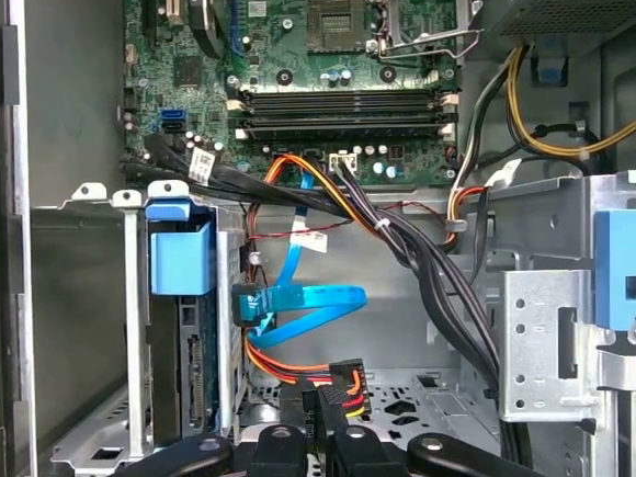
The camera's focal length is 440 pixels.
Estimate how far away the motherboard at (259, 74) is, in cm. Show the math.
True size ≈ 24.4 cm
Edges: (125, 72), (458, 79)
Size in the image = √((458 − 125)² + (79 − 72)²) = 333 px
Distance = focal length × true size / size in the image = 440 × 24.4 / 333 = 32.2 cm
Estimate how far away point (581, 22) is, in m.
0.265
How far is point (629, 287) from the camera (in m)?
0.160
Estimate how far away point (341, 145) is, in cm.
30.9
